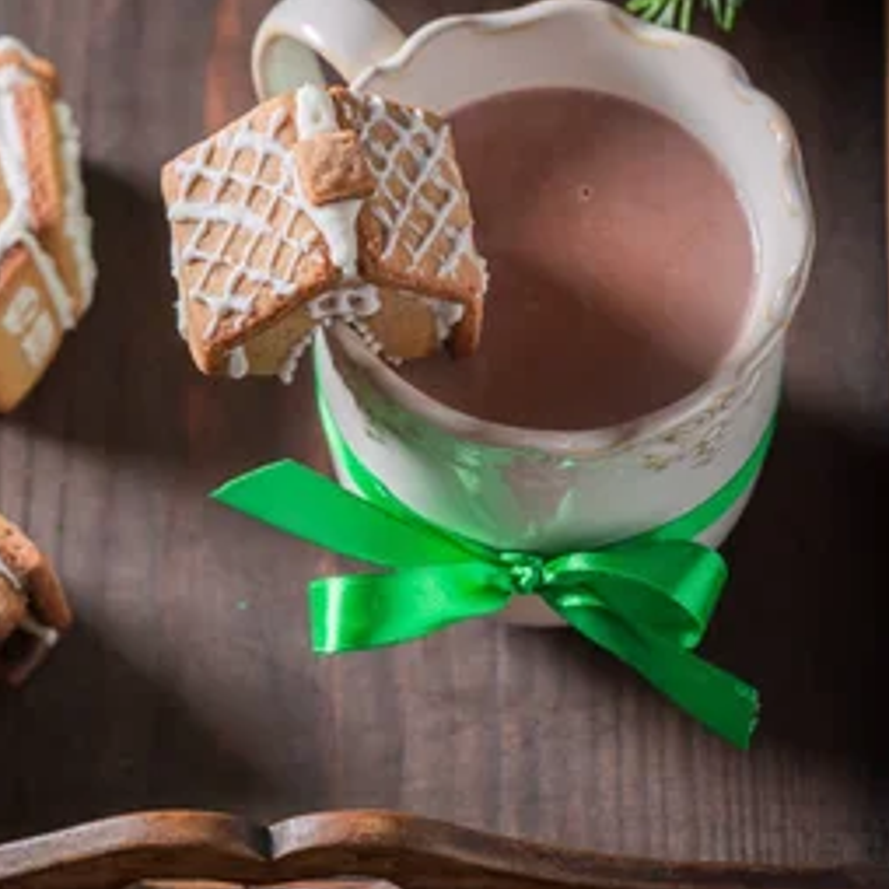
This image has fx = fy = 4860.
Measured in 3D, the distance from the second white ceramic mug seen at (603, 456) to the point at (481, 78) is 9 cm.
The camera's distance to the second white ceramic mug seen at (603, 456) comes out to 95 cm.
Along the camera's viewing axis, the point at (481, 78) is 100 cm out.
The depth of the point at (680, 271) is 98 cm.
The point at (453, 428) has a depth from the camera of 95 cm.
